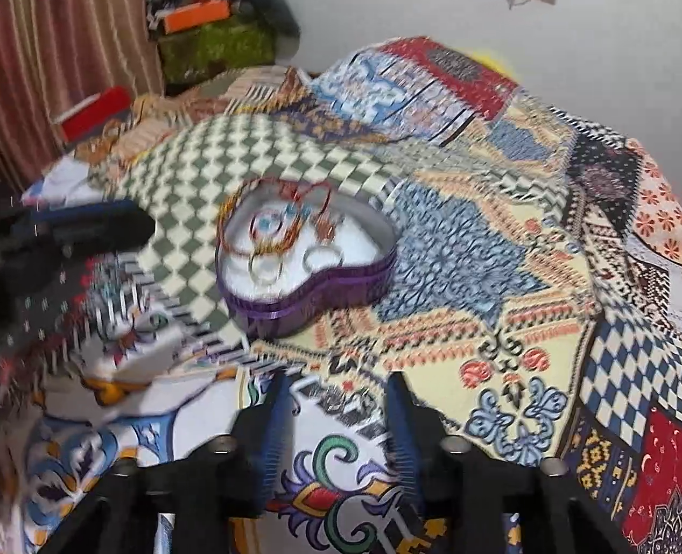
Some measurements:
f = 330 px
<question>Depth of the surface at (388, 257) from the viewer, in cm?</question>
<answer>Estimated at 17.0 centimeters.</answer>
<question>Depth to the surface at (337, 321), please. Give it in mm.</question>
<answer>About 181 millimeters from the camera.</answer>
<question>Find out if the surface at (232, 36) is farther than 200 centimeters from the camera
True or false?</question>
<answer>False.</answer>
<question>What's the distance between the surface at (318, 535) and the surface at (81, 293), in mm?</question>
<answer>Looks like 200 millimeters.</answer>
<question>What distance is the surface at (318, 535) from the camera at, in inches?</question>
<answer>About 3.6 inches from the camera.</answer>
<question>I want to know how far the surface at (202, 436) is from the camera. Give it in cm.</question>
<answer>The surface at (202, 436) sits about 11.3 centimeters away.</answer>
